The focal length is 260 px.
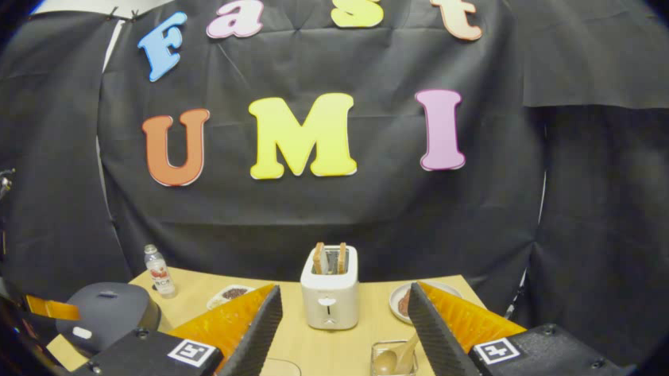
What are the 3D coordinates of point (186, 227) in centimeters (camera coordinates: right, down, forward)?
(-55.9, 16.8, 83.4)

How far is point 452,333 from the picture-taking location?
8.0cm

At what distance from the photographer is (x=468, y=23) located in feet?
2.388

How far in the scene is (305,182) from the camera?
2.764ft

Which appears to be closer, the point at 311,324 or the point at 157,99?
the point at 311,324

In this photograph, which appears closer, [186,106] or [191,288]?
[191,288]

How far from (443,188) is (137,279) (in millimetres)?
1176

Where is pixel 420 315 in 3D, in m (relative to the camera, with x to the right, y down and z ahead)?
(0.045, 0.077, 0.114)

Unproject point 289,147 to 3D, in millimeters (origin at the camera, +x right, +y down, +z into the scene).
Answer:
(-150, -153, 835)

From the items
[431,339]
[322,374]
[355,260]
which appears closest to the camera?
[431,339]

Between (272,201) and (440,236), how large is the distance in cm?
61.1

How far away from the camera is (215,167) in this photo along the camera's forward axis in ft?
2.680

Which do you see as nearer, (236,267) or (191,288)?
(191,288)

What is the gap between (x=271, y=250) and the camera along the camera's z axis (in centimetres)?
85.7

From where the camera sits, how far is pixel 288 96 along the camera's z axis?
810 mm

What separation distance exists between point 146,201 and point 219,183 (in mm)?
349

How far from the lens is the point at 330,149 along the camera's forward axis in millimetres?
833

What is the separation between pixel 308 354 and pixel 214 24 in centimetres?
124.2

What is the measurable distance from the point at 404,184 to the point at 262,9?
936 millimetres

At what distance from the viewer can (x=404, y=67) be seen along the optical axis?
78.1 centimetres

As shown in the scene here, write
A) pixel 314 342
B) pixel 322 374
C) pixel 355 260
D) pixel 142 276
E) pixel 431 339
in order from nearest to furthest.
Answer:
1. pixel 431 339
2. pixel 322 374
3. pixel 314 342
4. pixel 355 260
5. pixel 142 276

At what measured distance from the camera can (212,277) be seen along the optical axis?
2.472 feet

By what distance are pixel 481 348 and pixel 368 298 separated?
0.661 meters
